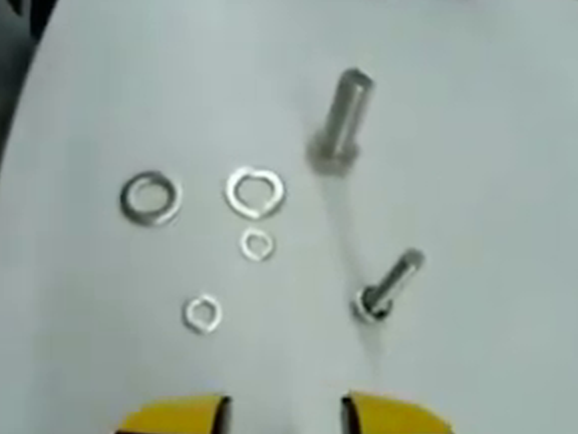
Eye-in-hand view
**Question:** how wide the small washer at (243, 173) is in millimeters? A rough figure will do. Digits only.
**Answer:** 34

